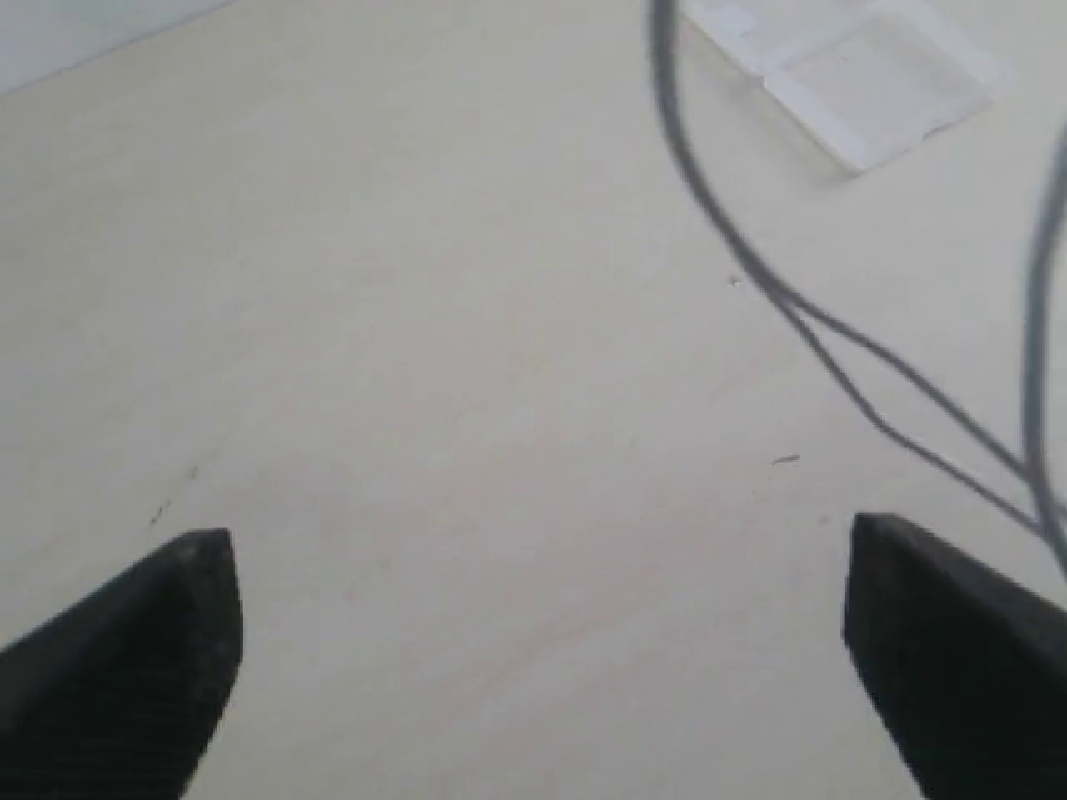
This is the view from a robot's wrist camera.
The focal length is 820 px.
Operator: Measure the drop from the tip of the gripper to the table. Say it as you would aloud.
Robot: Two hundred fifty-six millimetres.
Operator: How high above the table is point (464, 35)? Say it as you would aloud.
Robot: Zero millimetres.
